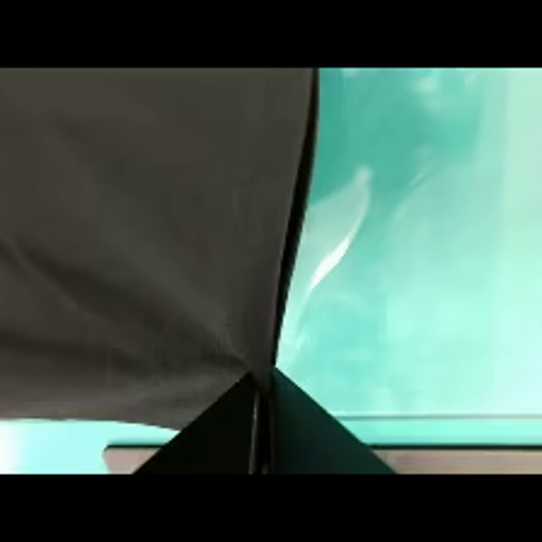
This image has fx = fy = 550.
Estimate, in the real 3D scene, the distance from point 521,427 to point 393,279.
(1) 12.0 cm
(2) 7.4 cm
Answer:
(1) 12.0 cm
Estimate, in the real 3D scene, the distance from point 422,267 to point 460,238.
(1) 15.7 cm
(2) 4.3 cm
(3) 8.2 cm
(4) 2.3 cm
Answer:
(4) 2.3 cm
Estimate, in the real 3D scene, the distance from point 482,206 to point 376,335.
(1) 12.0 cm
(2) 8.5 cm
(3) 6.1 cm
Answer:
(2) 8.5 cm
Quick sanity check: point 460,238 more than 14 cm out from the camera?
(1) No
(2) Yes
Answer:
(2) Yes
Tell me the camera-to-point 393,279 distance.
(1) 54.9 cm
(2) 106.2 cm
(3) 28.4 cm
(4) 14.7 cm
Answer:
(3) 28.4 cm
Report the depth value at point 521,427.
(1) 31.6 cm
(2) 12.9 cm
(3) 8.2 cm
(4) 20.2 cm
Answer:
(1) 31.6 cm
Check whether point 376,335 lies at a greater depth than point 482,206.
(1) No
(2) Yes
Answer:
(2) Yes
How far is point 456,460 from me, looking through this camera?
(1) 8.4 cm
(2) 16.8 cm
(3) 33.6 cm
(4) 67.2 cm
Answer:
(3) 33.6 cm
